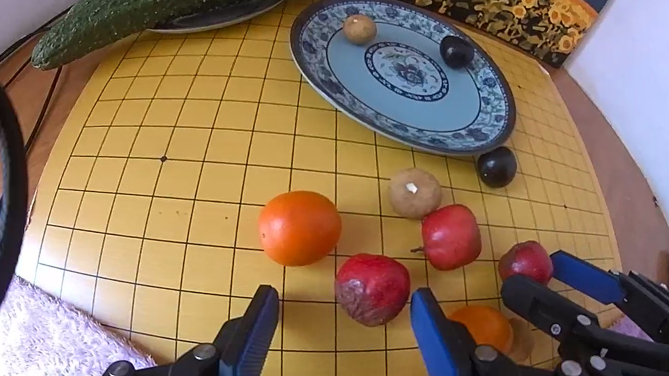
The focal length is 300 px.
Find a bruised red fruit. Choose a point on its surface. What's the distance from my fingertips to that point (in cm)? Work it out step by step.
Where the fingertips would meet: at (342, 293), depth ≈ 13.1 cm
Bruised red fruit: at (373, 284), depth ≈ 11.3 cm
Ahead = object depth - fingertip depth = 11.3 - 13.1 = -1.8 cm
Right of the fingertips ≈ 1.2 cm
Down from the fingertips ≈ -0.8 cm
Total distance = √(ahead² + right² + down²) = √((-1.8)² + 1.2² + (-0.8)²) = 2.3 cm
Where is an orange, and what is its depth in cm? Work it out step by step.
Pixel: (299, 224)
Opposite edges: (258, 228), (341, 228)
Apparent size = 341 - 258 = 83 px
Physical size ≈ 3.3 cm
Distance from the camera = focal length × physical size / apparent size = 300 × 3.3 / 83 = 11.9 cm
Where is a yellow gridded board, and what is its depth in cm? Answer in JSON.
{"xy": [183, 134], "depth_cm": 14.8}
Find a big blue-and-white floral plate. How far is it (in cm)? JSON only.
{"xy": [395, 83], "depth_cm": 19.4}
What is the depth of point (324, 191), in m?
0.154
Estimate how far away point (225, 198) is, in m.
0.140
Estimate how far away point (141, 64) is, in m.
0.162
